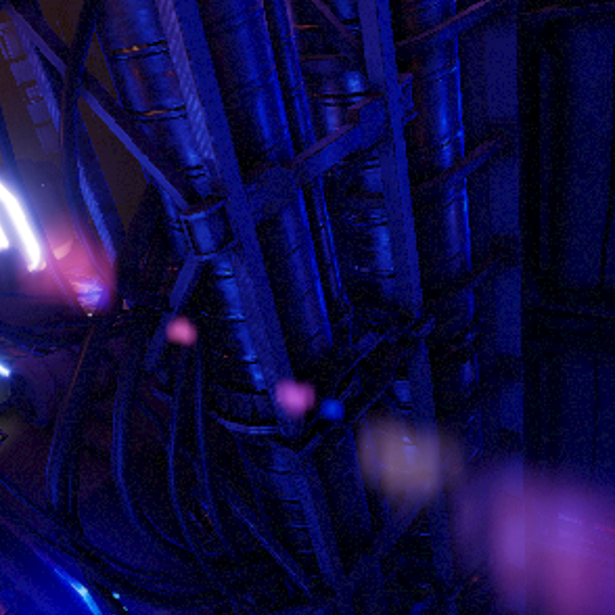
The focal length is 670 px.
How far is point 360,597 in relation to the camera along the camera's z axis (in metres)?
8.82

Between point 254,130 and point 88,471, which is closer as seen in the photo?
point 254,130

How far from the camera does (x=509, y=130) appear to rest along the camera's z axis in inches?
331

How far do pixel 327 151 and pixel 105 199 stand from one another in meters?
2.23

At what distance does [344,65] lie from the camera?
7051 mm

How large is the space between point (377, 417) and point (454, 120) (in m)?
4.19

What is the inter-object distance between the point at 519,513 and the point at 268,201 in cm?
872

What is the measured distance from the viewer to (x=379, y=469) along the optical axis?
1092 cm

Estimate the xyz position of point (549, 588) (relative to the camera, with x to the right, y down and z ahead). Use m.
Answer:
(4.62, 5.54, 13.28)

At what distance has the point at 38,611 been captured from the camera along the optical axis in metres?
13.0

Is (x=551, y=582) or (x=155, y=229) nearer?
(x=155, y=229)

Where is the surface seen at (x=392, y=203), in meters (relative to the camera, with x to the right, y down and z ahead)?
(0.81, -1.02, 7.07)

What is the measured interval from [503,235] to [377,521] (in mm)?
4591

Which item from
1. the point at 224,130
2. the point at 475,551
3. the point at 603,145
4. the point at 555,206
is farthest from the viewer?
the point at 475,551

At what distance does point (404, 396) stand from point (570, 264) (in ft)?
9.09

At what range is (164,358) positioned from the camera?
24.5ft

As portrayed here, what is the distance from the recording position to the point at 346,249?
8645 millimetres

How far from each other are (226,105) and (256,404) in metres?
2.98

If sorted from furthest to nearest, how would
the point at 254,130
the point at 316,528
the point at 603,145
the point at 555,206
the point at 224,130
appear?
the point at 555,206, the point at 603,145, the point at 316,528, the point at 254,130, the point at 224,130

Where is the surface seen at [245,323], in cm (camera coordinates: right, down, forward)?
(-62, 17, 637)

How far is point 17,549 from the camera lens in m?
12.0

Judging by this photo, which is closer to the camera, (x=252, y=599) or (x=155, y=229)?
(x=155, y=229)

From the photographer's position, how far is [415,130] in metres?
7.57
